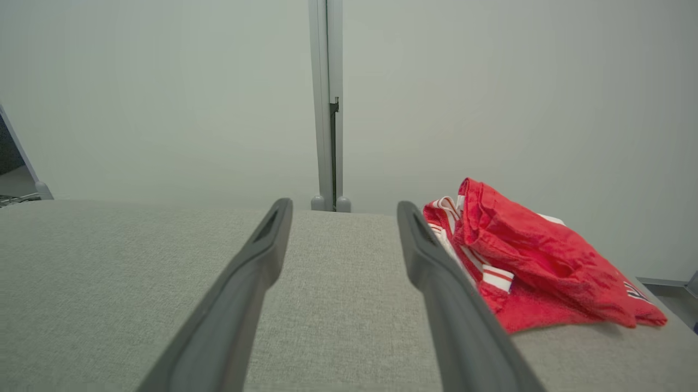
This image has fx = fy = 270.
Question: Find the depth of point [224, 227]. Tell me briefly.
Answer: Point [224, 227] is at a depth of 38.3cm.

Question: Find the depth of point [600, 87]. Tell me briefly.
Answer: Point [600, 87] is at a depth of 53.2cm.

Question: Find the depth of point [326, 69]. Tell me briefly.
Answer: Point [326, 69] is at a depth of 59.5cm.

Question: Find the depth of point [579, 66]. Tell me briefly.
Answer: Point [579, 66] is at a depth of 52.1cm.

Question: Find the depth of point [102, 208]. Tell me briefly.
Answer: Point [102, 208] is at a depth of 45.4cm.

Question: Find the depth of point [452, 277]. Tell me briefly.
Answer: Point [452, 277] is at a depth of 7.3cm.

